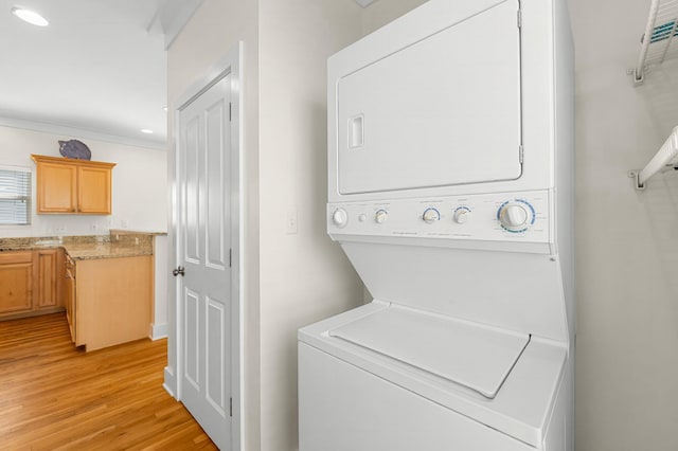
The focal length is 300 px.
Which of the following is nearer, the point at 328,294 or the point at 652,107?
the point at 652,107

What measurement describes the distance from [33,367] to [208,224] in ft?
8.03

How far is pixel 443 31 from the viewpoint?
0.88 meters

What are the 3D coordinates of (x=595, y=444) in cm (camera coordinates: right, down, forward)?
(96, 82, 112)

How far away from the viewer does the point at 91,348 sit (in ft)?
9.88

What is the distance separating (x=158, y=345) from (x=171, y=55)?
2.79 m

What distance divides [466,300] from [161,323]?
3452mm

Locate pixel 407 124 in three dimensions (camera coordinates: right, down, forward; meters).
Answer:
(0.22, -0.32, 0.96)

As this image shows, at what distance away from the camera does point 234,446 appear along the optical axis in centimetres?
153

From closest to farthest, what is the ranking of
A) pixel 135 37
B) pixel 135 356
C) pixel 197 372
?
pixel 197 372, pixel 135 37, pixel 135 356

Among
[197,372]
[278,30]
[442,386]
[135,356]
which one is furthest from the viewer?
[135,356]

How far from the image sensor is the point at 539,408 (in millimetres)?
644

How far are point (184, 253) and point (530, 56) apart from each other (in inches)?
86.4

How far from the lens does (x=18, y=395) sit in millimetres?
2240

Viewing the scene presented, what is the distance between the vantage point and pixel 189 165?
6.75ft

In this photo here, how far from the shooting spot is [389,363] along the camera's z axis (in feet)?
2.82

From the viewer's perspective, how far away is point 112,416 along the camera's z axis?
201cm

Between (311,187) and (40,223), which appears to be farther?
(40,223)

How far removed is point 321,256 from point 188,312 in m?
1.13

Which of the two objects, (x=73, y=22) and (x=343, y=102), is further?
(x=73, y=22)

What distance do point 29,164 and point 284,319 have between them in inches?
214

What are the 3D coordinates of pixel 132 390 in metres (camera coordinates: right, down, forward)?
(-1.60, 1.28, 2.33)

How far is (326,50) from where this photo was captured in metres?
1.66
